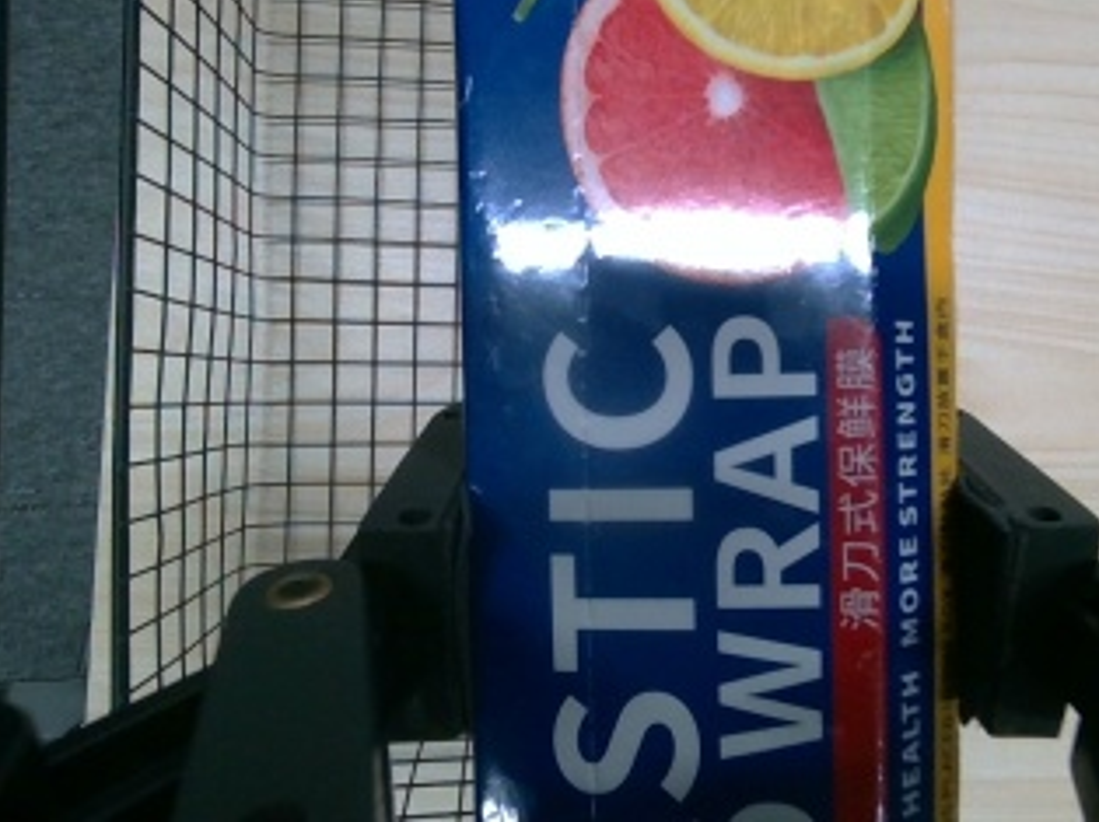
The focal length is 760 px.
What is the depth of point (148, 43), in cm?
22.4
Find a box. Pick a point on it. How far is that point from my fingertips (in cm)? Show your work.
Where the fingertips would meet: at (688, 453), depth ≈ 11.4 cm
Box: at (708, 145), depth ≈ 7.3 cm
Ahead = object depth − fingertip depth = 7.3 − 11.4 = -4.1 cm
Right of the fingertips ≈ -0.1 cm
Down from the fingertips ≈ -3.2 cm
Straight-line distance = √(ahead² + right² + down²) = √((-4.1)² + (-0.1)² + (-3.2)²) = 5.2 cm
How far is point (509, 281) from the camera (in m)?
0.074
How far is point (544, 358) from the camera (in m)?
0.074
